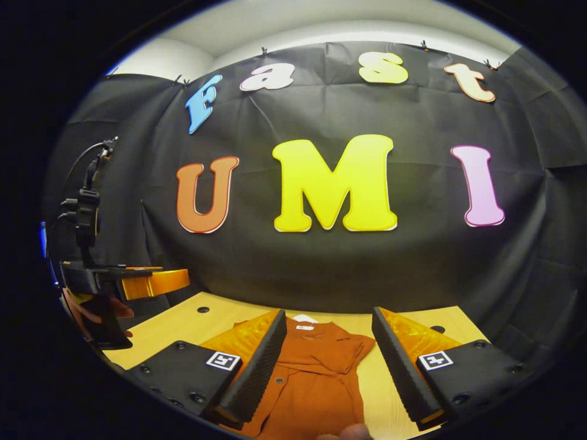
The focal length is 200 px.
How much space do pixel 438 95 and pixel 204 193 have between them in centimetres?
96.2

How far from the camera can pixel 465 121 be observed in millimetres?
393

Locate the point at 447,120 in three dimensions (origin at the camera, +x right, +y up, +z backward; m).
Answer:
(0.495, 0.400, -0.422)

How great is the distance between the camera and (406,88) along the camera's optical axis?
467mm

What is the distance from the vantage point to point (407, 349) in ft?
0.221

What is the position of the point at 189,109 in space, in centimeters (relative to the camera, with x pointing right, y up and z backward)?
(-52.7, 58.4, -68.5)

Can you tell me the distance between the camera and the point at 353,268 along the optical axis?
0.534 m

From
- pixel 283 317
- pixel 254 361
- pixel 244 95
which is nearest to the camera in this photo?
pixel 254 361

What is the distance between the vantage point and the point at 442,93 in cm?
41.6

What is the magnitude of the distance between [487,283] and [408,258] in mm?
382

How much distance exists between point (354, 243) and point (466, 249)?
37.3 cm

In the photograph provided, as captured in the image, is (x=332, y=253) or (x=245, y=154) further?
(x=245, y=154)

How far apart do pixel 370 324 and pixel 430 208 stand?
0.456 meters

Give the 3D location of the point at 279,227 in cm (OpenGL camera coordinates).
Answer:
(-4.4, -2.6, -58.9)

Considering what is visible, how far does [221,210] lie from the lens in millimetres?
645

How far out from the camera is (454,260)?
1.441ft

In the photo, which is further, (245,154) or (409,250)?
(245,154)

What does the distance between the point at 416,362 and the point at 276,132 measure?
0.687m

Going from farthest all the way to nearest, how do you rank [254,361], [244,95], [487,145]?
[244,95] → [487,145] → [254,361]

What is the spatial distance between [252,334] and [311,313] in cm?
60.6

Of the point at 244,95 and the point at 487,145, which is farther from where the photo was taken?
the point at 244,95

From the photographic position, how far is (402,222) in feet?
1.572

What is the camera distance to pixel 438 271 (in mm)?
462
